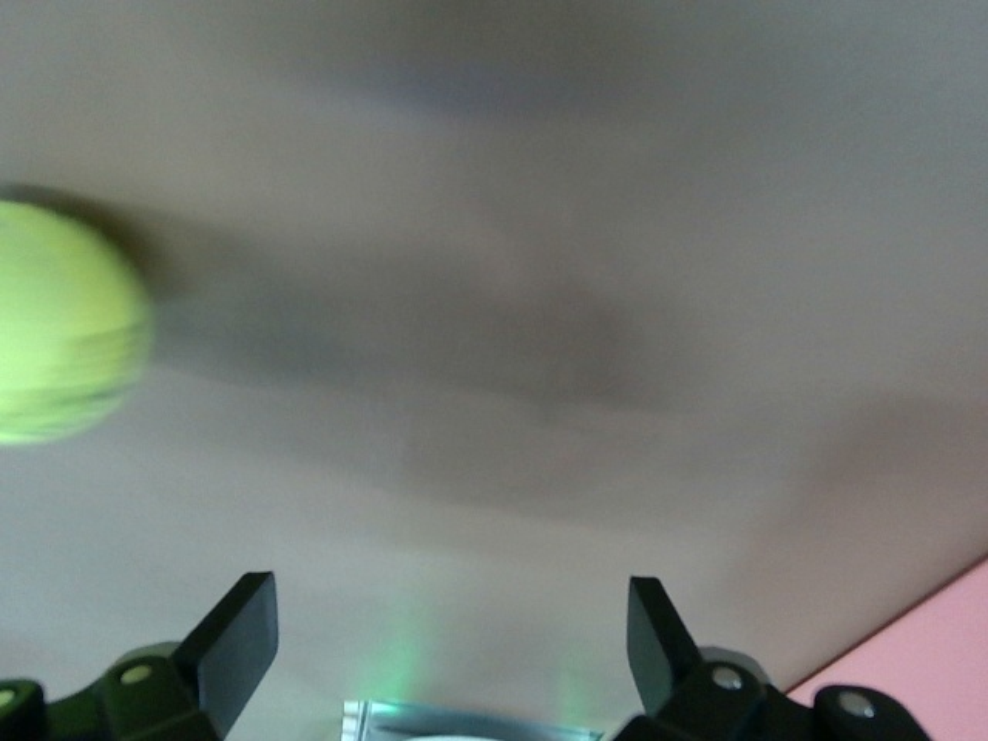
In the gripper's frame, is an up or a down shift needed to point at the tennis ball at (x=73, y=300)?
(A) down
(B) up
B
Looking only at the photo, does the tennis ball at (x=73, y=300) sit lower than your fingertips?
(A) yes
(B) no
B
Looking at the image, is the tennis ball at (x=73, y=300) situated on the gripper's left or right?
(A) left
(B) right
A
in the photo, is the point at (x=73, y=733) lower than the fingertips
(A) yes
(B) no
A
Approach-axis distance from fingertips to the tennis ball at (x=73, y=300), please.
1.3 centimetres
